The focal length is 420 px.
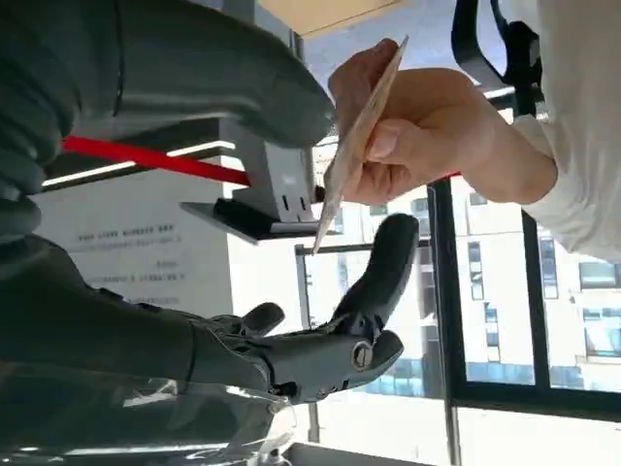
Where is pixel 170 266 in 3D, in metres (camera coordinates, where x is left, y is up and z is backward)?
(1.118, -0.269, -3.402)

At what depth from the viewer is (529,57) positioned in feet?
3.460

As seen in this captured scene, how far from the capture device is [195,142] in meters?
3.285

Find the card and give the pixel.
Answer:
(356, 142)

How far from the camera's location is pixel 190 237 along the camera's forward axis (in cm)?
331.3

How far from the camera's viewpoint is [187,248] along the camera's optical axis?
332.8 cm

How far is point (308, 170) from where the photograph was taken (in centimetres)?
150.4

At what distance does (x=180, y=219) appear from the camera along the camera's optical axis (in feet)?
10.966

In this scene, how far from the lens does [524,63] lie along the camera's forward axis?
106.2 cm

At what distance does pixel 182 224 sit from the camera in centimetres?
333.8
